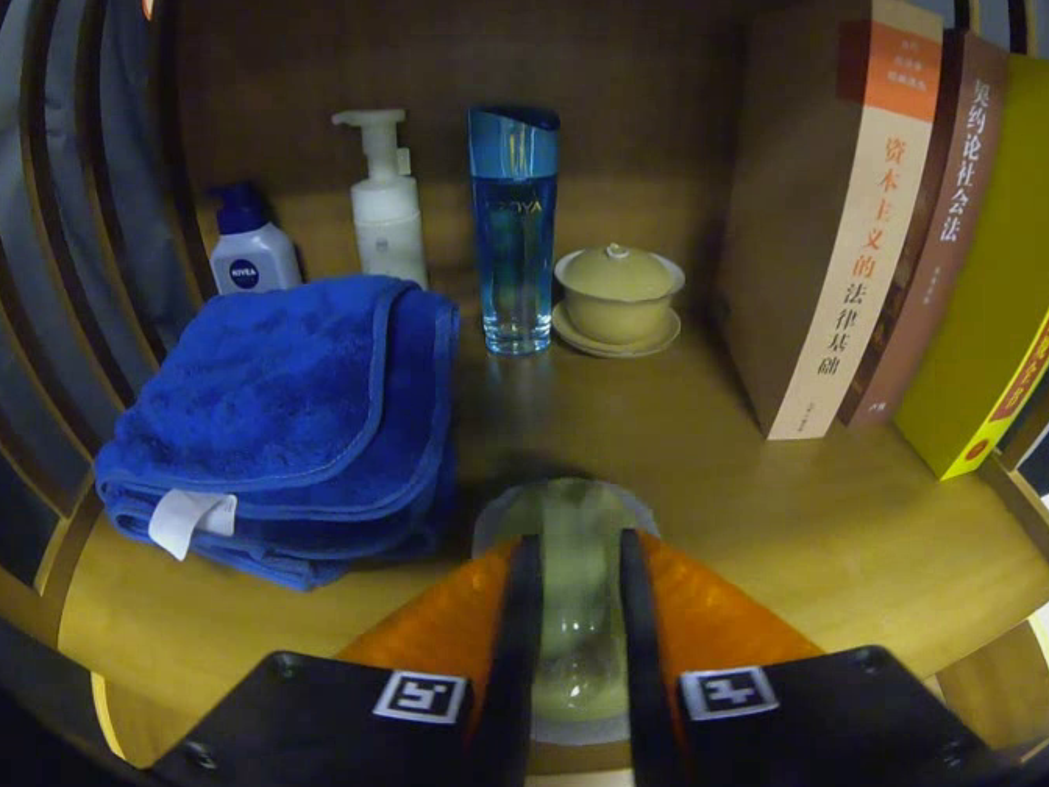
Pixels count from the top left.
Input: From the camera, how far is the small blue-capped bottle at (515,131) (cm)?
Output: ~25.3 cm
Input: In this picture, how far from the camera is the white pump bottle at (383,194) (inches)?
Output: ~11.5 in
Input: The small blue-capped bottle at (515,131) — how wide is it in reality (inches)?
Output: ~1.9 in
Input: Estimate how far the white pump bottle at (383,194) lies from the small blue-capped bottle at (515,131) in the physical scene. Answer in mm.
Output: ~99 mm
